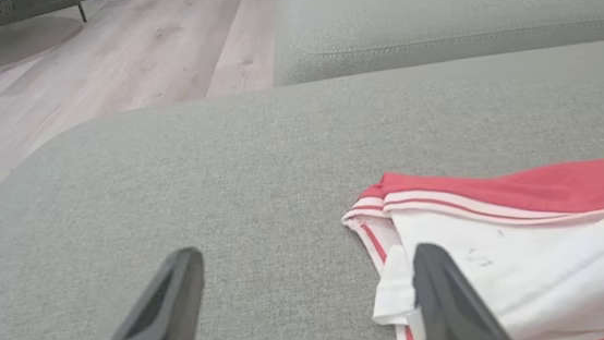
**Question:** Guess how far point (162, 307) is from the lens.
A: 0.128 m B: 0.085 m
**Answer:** B

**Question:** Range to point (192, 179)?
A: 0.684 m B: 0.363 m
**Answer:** B

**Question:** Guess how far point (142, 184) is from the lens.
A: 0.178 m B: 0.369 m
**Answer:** B

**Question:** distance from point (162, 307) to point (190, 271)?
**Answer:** 0.011 m

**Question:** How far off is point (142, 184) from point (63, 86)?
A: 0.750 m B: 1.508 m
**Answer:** B

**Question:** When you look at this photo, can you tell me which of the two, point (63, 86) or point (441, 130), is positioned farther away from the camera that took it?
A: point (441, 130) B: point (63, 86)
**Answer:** B

